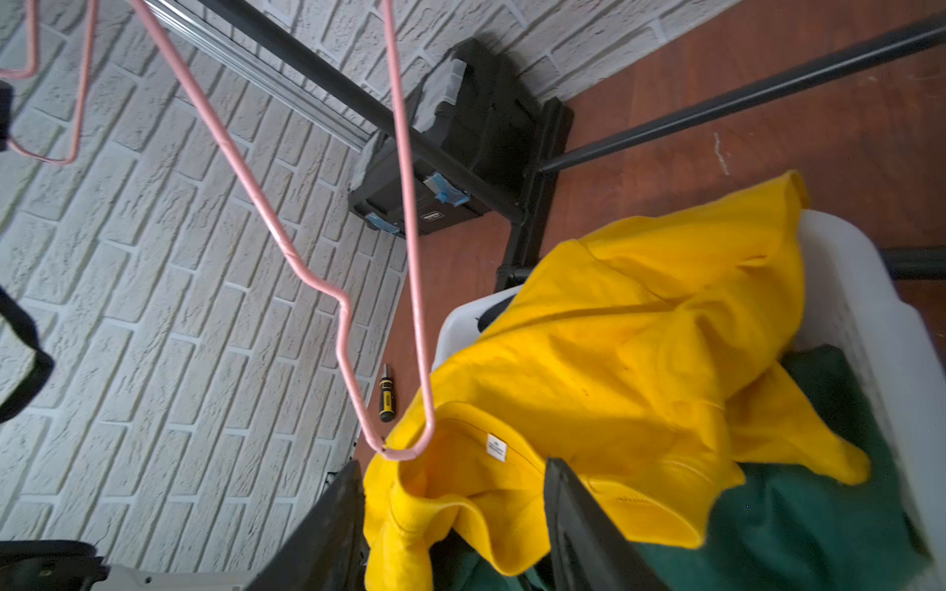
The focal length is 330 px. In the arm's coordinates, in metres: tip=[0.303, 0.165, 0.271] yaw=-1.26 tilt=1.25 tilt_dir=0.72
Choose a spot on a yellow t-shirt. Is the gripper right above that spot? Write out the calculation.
Yellow t-shirt: pixel (639, 333)
Spot straight below the gripper: (621, 498)
Gap right in the image ~ 0.017 m
Gap up in the image ~ 0.079 m
Image right, in the arm's axes = (cos(yaw), sin(yaw)) = (cos(-1.26), sin(-1.26)) = (0.306, -0.952)
Image up, in the arm's axes = (-sin(yaw), cos(yaw)) = (0.952, 0.306)
Move = gap right * image right + gap up * image up = 0.017 * (0.306, -0.952) + 0.079 * (0.952, 0.306) = (0.080, 0.008) m
Target = tip + move = (0.303, 0.165) + (0.080, 0.008) = (0.383, 0.173) m
Distance to move = sqrt(0.080**2 + 0.008**2) = 0.080 m
Lined up (within 0.02 m)? 0.080 >= 0.02, so no
